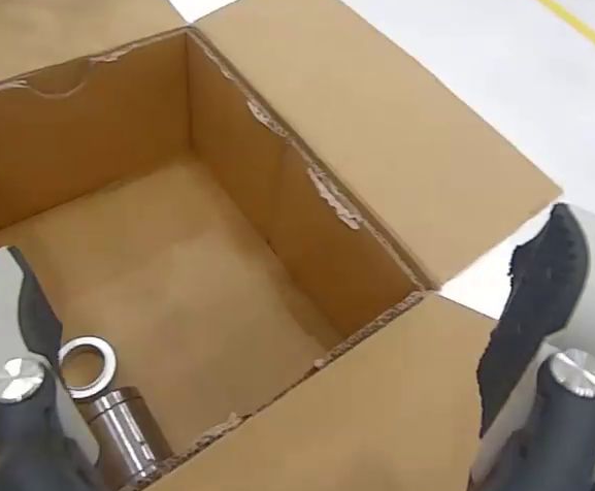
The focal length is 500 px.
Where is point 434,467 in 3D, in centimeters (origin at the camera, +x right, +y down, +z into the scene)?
(6.3, 10.6, 23.8)

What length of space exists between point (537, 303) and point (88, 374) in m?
0.384

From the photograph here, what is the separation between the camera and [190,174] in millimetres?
515

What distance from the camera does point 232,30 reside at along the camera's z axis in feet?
1.319

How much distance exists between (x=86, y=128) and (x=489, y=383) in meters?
0.419

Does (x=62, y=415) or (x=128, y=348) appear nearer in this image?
(x=62, y=415)

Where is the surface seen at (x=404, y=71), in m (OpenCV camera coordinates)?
(0.079, -0.135, 0.378)

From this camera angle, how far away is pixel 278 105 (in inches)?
14.35

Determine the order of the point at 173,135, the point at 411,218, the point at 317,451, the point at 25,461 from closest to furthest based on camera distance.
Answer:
1. the point at 25,461
2. the point at 317,451
3. the point at 411,218
4. the point at 173,135

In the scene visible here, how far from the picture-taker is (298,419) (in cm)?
24.9

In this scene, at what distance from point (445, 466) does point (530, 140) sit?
5.317ft

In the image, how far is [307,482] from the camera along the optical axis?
230 mm

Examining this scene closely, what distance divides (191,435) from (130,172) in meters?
0.264

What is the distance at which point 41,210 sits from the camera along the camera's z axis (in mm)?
467

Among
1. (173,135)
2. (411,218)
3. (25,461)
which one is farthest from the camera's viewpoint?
(173,135)

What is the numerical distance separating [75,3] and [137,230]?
206 mm

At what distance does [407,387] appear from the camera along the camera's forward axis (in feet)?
0.851

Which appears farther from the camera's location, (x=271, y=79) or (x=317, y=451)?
(x=271, y=79)

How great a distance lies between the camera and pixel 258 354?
42.6cm

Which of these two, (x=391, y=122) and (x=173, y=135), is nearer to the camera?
(x=391, y=122)

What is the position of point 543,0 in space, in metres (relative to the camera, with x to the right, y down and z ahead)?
(1.134, -1.139, 2.200)

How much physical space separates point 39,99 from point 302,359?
0.299 m

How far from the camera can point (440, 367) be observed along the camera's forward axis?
26.6 cm
